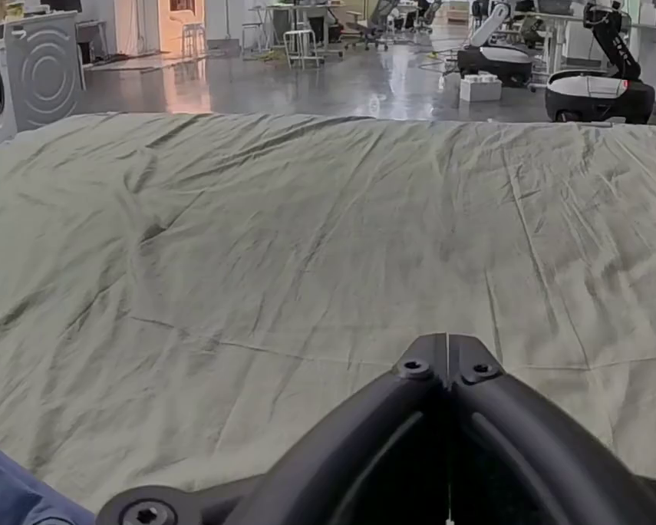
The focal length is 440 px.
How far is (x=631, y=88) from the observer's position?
1990mm

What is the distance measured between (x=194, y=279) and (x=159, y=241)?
11.0 cm

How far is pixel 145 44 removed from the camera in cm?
681.5

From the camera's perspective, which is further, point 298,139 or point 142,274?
point 298,139

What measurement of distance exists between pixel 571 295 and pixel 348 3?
22.455ft

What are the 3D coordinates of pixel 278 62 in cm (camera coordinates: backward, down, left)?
(-547.1, -261.1, 76.3)

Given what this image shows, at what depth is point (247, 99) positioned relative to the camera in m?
3.876

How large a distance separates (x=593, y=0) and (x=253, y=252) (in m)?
2.573

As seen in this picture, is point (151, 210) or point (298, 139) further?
point (298, 139)

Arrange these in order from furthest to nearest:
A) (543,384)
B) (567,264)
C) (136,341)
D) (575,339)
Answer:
(567,264) > (136,341) > (575,339) > (543,384)

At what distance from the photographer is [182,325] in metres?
0.418

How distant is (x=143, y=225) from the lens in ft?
1.955

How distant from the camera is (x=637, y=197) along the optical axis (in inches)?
21.33

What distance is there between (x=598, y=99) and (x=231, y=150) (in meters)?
2.252

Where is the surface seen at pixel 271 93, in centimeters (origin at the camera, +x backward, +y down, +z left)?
(-406.4, -160.5, 60.2)

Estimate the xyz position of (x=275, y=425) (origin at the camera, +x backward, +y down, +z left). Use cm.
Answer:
(-31.9, 12.2, 4.4)

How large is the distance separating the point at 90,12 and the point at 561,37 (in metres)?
7.315

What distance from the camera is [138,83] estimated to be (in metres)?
5.035

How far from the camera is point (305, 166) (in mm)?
747

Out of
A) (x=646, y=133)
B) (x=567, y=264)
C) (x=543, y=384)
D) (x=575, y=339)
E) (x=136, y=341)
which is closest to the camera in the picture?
(x=543, y=384)

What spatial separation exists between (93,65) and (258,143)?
278.98 inches

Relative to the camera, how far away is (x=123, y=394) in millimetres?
345

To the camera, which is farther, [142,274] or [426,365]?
[142,274]
